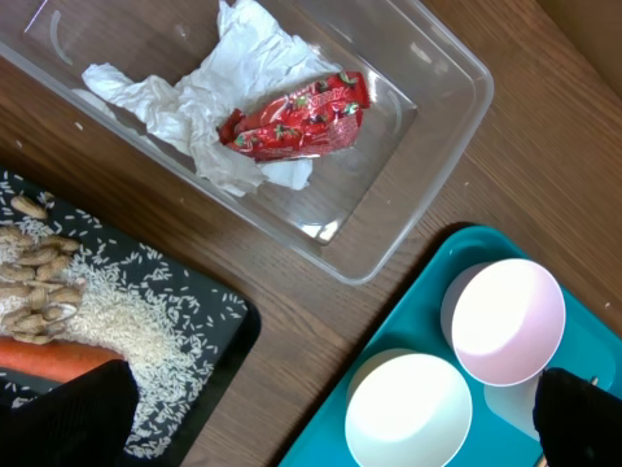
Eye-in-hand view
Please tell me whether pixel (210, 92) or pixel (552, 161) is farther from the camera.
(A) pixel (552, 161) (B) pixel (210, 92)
A
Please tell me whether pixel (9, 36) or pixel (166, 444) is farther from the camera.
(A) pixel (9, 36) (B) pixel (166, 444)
B
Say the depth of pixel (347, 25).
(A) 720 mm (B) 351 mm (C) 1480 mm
B
